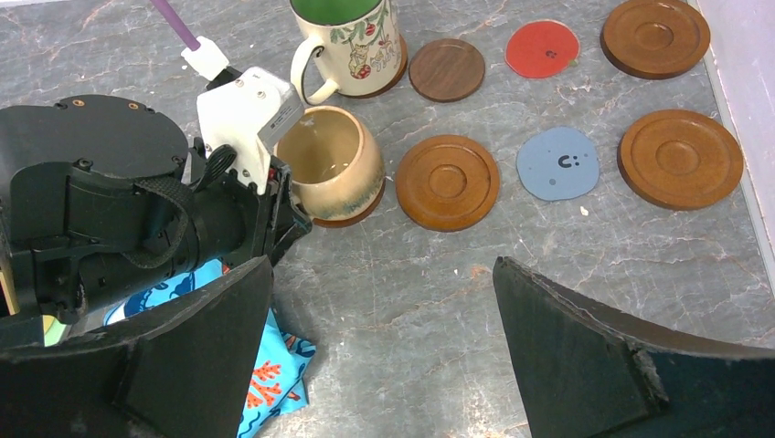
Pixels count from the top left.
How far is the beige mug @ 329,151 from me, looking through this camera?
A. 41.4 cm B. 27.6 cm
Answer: A. 41.4 cm
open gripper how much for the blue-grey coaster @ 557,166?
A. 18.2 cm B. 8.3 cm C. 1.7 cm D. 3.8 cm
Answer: B. 8.3 cm
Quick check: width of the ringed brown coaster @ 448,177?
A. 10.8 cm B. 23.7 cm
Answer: A. 10.8 cm
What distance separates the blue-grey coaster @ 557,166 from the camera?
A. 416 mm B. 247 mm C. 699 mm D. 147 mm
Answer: A. 416 mm
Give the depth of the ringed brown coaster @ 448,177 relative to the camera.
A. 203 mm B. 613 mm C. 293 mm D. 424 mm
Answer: D. 424 mm
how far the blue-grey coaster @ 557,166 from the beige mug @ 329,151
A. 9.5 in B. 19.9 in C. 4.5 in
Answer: A. 9.5 in
